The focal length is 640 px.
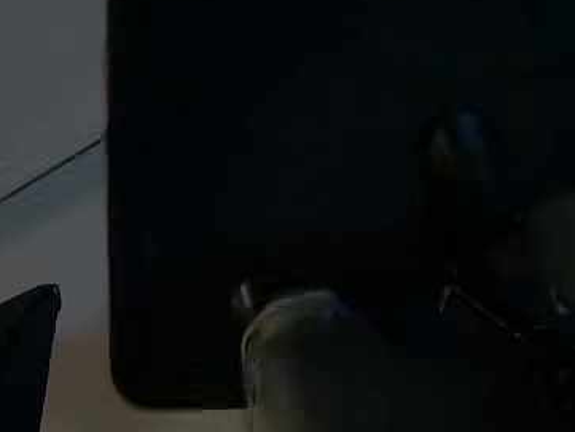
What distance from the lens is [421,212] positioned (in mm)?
656

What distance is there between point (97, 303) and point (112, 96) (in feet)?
0.703

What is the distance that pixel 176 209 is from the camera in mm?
637

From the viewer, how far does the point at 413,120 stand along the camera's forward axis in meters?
0.651

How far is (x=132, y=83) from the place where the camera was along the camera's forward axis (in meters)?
0.626

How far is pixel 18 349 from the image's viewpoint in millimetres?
85

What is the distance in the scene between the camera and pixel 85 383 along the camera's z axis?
652 mm

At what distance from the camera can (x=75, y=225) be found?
64.1 centimetres

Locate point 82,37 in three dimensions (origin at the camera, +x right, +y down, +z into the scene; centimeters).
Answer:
(-20.9, -18.2, 63.1)

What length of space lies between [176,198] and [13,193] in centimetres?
17.2

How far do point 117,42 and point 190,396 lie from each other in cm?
37.1

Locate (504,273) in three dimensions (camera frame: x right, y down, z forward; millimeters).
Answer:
(189, 51, 588)

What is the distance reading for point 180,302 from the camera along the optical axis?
64.6 centimetres

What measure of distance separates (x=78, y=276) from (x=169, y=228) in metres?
0.110

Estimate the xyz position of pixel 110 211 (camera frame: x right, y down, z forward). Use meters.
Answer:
(-0.181, -0.005, 0.637)

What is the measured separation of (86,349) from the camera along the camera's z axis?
25.63 inches
